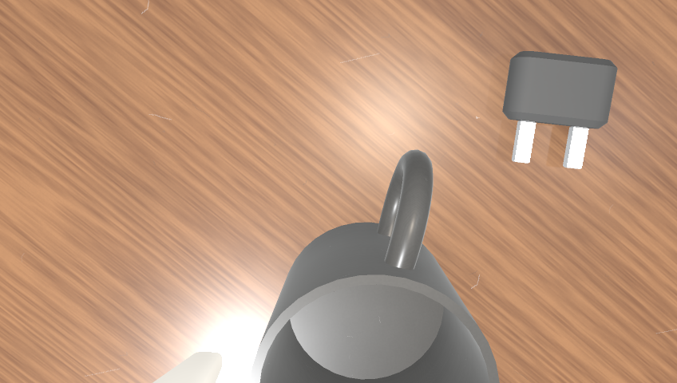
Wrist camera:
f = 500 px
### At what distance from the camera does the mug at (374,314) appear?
22.6 centimeters.

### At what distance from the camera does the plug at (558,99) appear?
20.0 centimeters.

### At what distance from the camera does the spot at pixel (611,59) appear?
21.3 centimeters.

